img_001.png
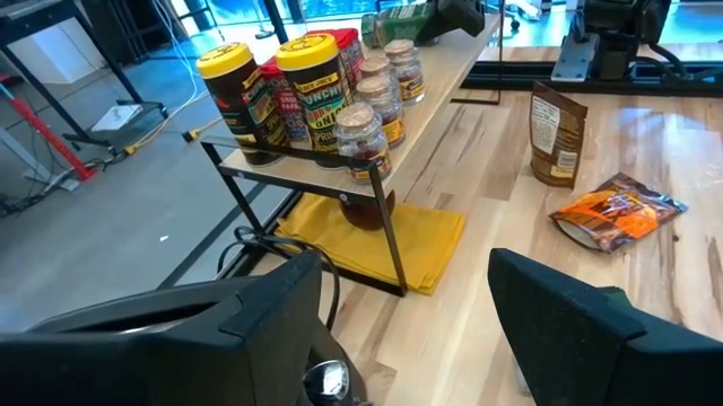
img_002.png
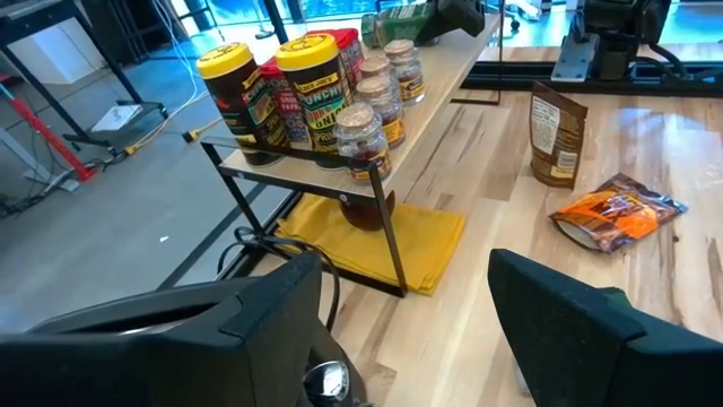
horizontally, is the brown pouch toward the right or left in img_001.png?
right

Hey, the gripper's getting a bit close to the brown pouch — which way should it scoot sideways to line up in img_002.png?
right

